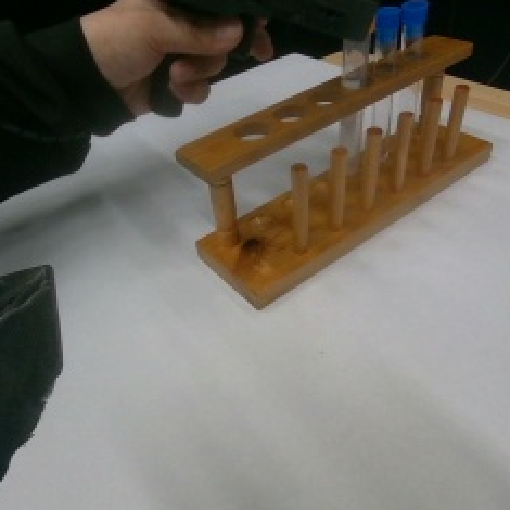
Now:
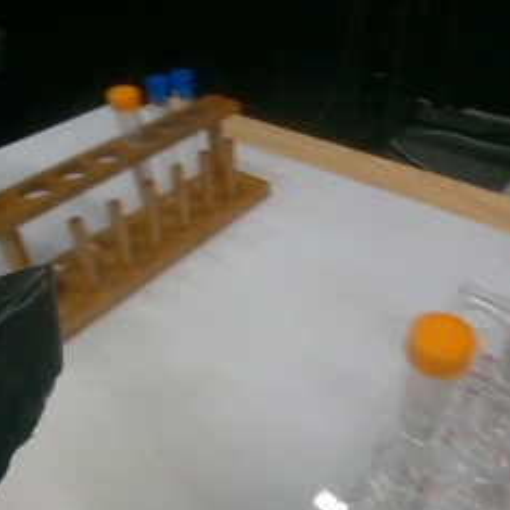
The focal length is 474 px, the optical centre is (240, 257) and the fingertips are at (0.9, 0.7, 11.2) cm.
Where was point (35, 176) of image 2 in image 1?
[253, 116]
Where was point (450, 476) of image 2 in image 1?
out of view
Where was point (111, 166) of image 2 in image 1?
[327, 111]
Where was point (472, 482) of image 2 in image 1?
out of view
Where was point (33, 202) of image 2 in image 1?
[249, 146]
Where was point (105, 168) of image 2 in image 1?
[320, 113]
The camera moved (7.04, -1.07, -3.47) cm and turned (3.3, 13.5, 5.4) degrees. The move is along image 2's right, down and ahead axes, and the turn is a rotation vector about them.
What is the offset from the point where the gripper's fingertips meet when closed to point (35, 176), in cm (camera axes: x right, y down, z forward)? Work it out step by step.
In image 1: (253, 116)
Lens distortion: small
Corrected for the turn = (253, 116) rotated by (-3.3, -13.5, -5.4) degrees = (128, 147)
Shift in x = 128 - 35 = 93 px
Pixels from centre = 128 - 240 = -112 px
Depth = (focal length × move right - pixels from centre × move ahead) / shift = (474 × 7.04 - (-112) × (-3.47)) / 93 = (3336.96 - 388.64) / 93 = 2948.32 / 93 = 31.7 cm
Right of the camera = (x - centre x) × depth / focal length = (35 - 240) × 31.7 / 474 = -13.7 cm
Down from the camera = (y - centre y) × depth / focal length = (176 - 257) × 31.7 / 474 = -5.4 cm
Offset = (right, down, depth) - fingertips = (-13.7, -5.4, 31.7) - (0.9, 0.7, 11.2) = (-14.6, -6.1, 20.5) cm
Between the fingers? no
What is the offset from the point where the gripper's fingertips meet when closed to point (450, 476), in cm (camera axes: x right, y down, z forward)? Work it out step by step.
In image 1: out of view, so can't triangulate
Depth ≈ 16.9 cm
Right of the camera = (x - centre x) × depth / focal length = (450 - 240) × 16.9 / 474 = 7.5 cm
Down from the camera = (y - centre y) × depth / focal length = (476 - 257) × 16.9 / 474 = 7.8 cm
Offset = (right, down, depth) - fingertips = (7.5, 7.8, 16.9) - (0.9, 0.7, 11.2) = (6.6, 7.1, 5.7) cm
Between the fingers? no
